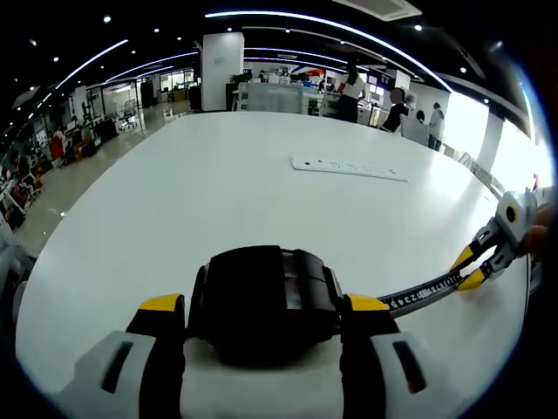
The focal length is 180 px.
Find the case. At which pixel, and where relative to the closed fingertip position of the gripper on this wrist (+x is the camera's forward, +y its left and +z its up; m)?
(266,298), offset (-0.051, 0.005, 0.027)

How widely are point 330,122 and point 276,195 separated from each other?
692mm

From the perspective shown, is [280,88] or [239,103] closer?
[280,88]

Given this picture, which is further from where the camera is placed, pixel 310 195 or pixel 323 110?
pixel 323 110

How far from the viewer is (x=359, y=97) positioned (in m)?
2.299

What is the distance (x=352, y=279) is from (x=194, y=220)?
18.8cm

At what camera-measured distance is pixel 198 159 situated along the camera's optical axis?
33.9cm

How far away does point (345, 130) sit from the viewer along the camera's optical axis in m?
0.653

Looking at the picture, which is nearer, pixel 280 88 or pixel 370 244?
pixel 370 244

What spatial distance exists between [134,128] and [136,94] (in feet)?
5.837

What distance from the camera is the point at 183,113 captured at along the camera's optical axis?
13.767ft

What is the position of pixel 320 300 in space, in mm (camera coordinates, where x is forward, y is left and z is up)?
(70, -21, -37)

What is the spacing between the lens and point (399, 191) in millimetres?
307

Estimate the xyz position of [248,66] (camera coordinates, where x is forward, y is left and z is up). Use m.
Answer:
(4.698, 0.748, 4.972)

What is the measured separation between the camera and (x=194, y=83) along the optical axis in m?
4.491

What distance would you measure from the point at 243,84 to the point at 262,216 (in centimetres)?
303.8

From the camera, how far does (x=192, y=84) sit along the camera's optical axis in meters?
4.494

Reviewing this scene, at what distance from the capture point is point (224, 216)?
0.217 meters
